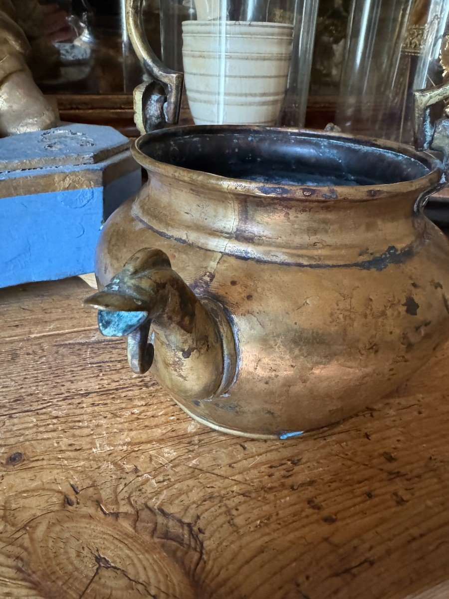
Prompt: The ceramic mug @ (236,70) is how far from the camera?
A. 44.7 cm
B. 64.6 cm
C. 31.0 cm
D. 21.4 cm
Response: B

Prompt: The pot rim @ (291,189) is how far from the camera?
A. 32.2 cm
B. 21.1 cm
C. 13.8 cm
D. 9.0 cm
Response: A

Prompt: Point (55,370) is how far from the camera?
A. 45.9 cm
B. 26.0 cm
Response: A

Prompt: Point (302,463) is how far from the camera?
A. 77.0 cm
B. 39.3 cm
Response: B

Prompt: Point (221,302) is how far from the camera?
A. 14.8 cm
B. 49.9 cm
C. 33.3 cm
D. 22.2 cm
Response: C

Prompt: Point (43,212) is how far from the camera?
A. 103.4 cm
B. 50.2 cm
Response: B

